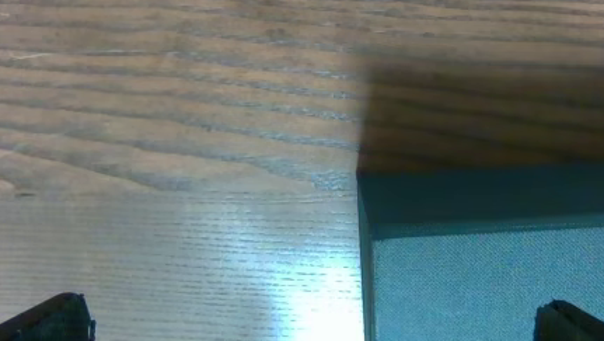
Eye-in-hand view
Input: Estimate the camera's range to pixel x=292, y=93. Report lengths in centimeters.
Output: 22.5
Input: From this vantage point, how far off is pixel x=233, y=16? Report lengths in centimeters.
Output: 21.9
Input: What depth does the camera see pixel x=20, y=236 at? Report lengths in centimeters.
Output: 25.3
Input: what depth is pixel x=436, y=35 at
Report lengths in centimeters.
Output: 21.4
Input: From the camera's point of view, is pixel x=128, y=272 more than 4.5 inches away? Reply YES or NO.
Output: YES
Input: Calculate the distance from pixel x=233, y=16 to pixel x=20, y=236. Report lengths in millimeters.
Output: 168
